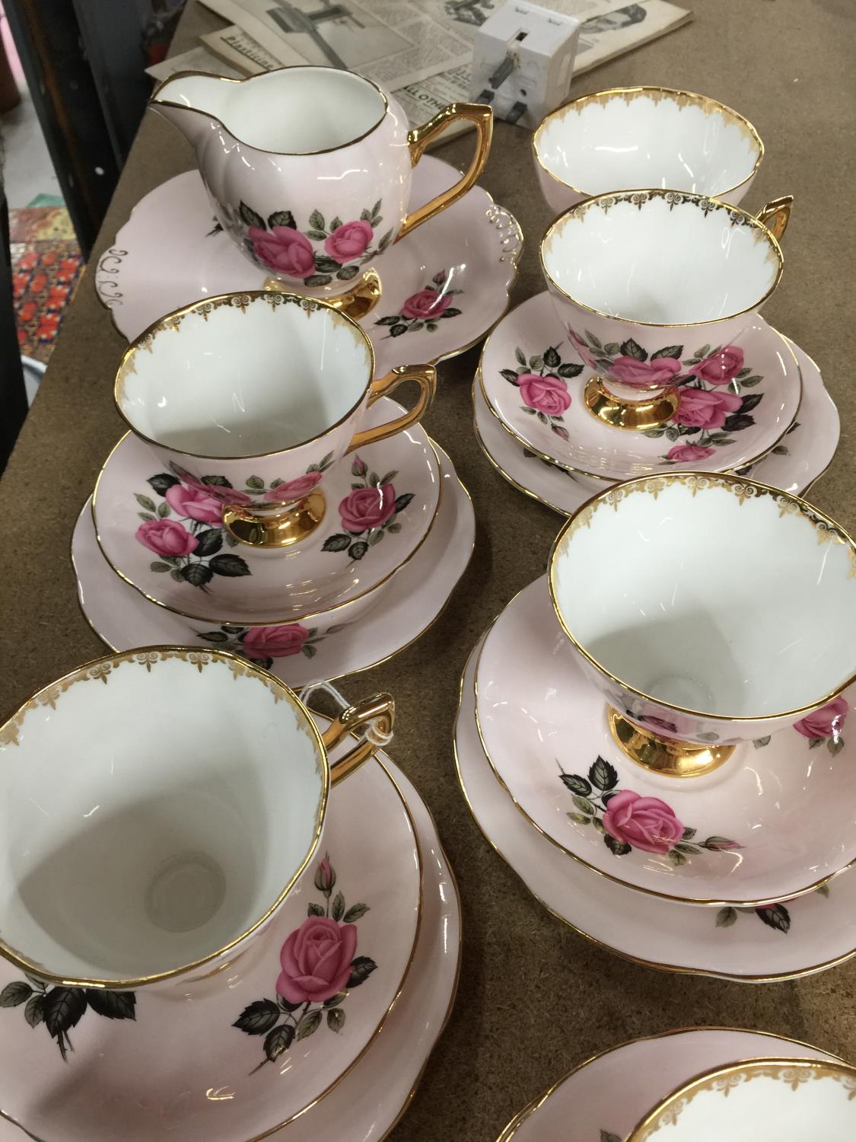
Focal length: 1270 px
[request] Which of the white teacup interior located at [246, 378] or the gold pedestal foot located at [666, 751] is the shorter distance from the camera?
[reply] gold pedestal foot
